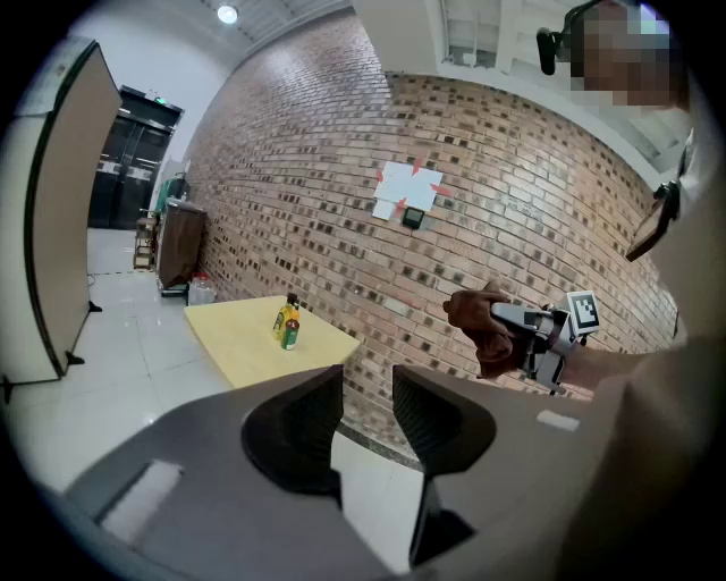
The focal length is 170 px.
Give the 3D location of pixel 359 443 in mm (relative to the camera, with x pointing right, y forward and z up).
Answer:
(-37, 917, -1066)

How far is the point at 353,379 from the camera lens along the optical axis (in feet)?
3.066

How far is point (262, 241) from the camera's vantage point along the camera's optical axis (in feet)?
3.741

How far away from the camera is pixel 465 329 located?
0.854 feet

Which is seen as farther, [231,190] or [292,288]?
[231,190]

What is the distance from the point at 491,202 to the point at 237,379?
1185 millimetres

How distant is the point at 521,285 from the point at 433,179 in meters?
0.642

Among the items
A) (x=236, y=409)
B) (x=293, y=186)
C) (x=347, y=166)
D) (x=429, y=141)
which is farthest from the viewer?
(x=293, y=186)

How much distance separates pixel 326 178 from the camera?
36.43 inches

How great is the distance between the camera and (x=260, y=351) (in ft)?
1.773

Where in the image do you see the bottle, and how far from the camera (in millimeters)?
[283, 319], 626 millimeters

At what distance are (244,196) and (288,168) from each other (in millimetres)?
551

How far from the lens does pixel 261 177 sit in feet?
3.741

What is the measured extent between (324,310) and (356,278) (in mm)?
273

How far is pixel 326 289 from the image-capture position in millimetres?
960

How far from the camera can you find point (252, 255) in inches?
46.90

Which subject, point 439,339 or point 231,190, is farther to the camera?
point 231,190

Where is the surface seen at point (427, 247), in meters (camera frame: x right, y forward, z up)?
(0.290, 0.758, 0.176)
